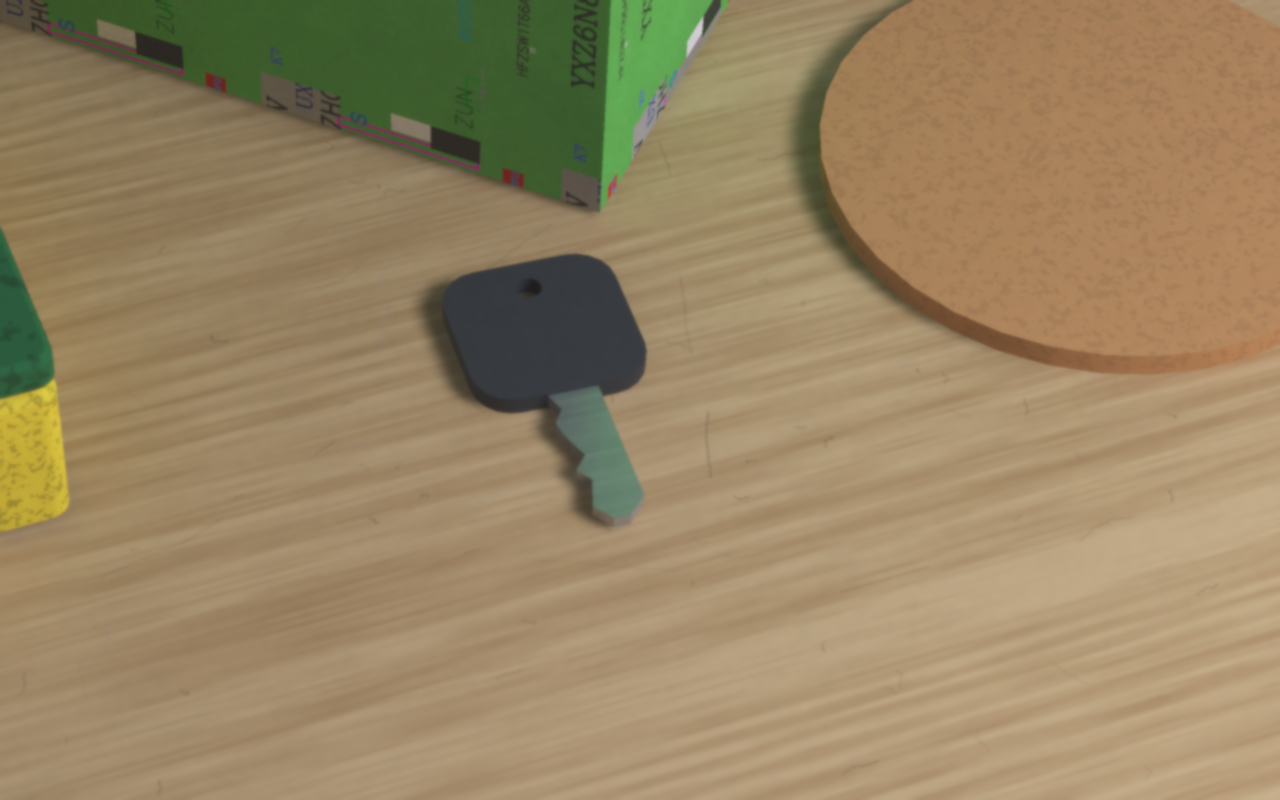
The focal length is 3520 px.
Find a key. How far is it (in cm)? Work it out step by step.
Pixel: (555, 359)
Edges: (510, 413), (645, 360)
Apparent span = √((645 − 510)² + (413 − 360)²) = 145 px
Physical span ≈ 2.2 cm
Depth = focal length × physical span ÷ apparent span = 3520 × 2.2 ÷ 145 = 53.4 cm
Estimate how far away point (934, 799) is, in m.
0.469
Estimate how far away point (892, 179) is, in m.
0.544
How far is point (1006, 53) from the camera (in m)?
0.565
